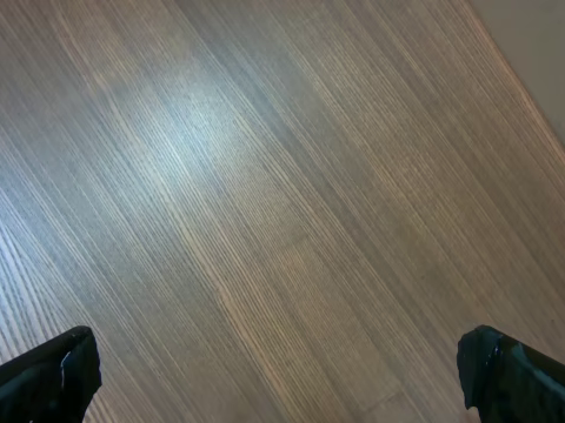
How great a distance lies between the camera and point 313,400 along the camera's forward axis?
335 mm

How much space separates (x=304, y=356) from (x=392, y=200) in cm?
16.7

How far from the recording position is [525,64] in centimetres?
40.3

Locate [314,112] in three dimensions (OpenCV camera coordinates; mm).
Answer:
(31, -96, 371)

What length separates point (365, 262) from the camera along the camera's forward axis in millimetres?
357

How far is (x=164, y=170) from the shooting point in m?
0.35

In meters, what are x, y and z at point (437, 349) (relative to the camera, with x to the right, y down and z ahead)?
(0.144, 0.129, 0.353)

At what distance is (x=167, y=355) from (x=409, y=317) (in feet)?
0.72

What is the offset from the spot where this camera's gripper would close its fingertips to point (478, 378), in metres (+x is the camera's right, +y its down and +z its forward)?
(0.047, 0.006, -0.005)

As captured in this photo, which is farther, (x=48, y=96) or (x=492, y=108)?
(x=492, y=108)

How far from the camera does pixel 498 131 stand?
0.39m

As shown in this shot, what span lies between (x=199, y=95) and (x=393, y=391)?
32.7 centimetres

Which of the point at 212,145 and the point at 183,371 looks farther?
the point at 212,145

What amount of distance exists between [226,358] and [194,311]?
0.162 ft

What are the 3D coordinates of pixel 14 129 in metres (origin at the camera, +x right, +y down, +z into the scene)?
(-0.238, -0.073, 0.339)

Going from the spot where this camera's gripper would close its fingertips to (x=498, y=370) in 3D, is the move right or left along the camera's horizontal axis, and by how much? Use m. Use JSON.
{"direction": "right", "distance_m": 0.047}

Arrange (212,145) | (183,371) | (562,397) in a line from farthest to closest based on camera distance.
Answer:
(212,145) > (183,371) > (562,397)

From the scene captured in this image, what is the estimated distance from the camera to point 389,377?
0.34 m

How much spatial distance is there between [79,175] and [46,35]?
0.449 feet

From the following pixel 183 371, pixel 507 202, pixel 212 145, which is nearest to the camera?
pixel 183 371

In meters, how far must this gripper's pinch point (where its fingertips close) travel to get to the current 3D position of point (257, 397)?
0.27

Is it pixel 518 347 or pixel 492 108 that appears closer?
pixel 518 347

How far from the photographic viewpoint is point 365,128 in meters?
0.37

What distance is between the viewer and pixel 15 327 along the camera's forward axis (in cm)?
31.8

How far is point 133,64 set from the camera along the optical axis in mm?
358

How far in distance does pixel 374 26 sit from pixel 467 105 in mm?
125

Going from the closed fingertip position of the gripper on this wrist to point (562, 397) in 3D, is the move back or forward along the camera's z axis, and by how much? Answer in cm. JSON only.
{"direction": "back", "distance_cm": 3.1}
